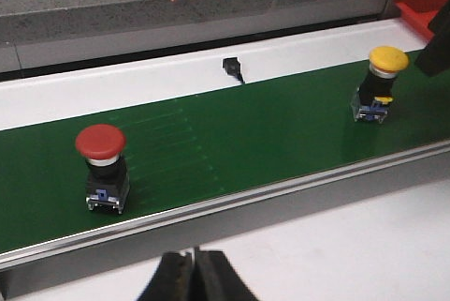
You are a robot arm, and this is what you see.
If the yellow button at pixel column 388, row 58 slid steadily leftward across the picture while the red button at pixel column 101, row 141 stayed put, would their side-to-side gap shrink at first?
yes
If this image were mirrored left-to-right, would the yellow button at pixel column 388, row 58 then be to the left or right of the red button at pixel column 101, row 141?
left
